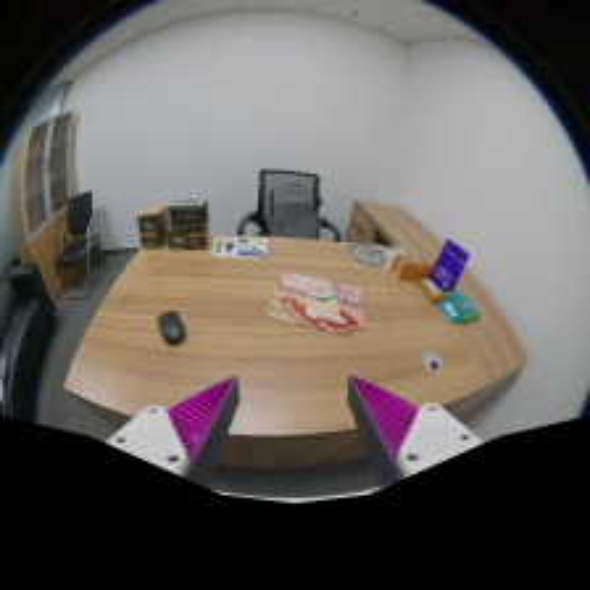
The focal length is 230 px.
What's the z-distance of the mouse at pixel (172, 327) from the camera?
Roughly 467 mm.
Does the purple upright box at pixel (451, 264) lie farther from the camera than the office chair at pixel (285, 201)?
Nope.
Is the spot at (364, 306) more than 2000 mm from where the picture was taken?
Nope.
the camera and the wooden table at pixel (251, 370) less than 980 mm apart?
Yep.
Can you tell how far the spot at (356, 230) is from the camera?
That's 1579 mm.
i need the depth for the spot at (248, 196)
1812 mm, roughly.
